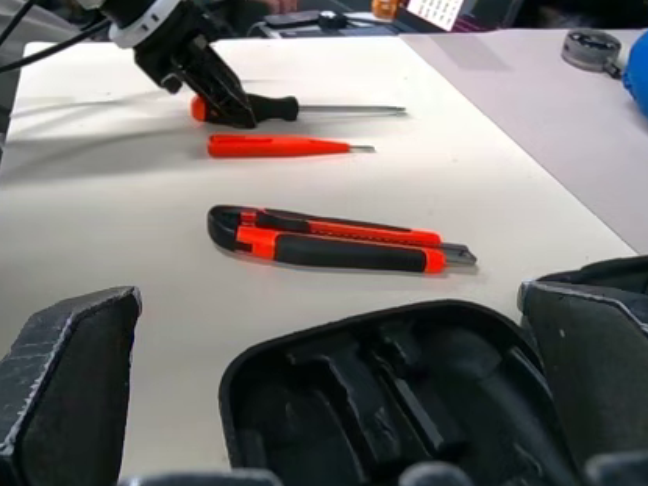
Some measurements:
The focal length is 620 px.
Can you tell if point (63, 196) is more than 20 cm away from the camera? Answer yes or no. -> yes
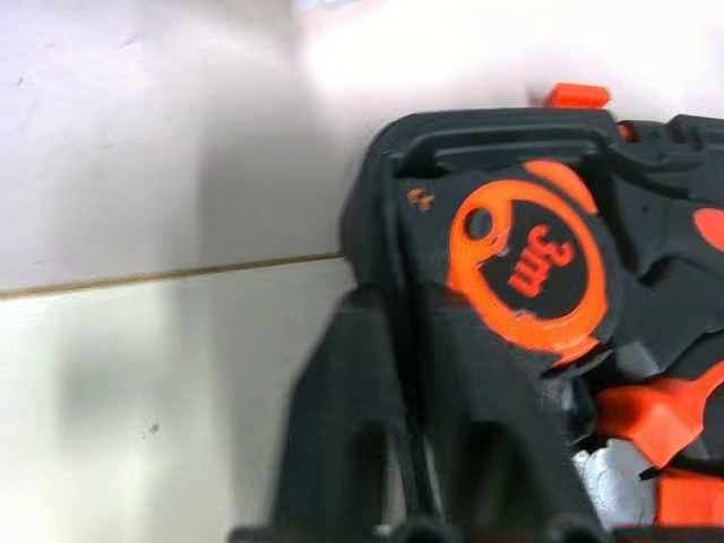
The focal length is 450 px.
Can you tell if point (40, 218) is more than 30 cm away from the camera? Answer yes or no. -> no
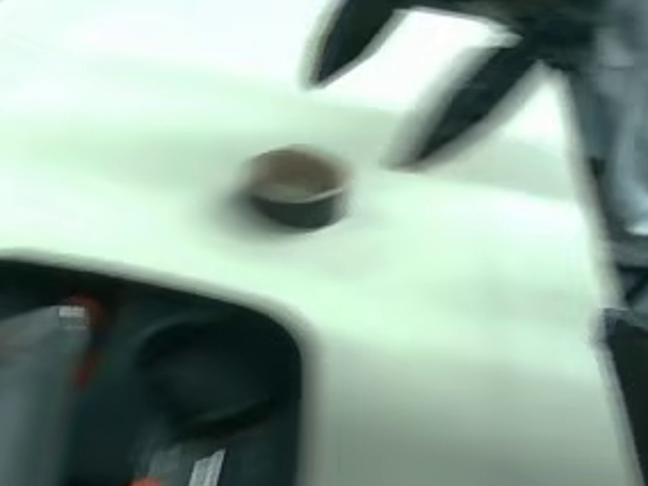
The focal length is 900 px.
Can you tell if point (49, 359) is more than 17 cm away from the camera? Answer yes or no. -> no
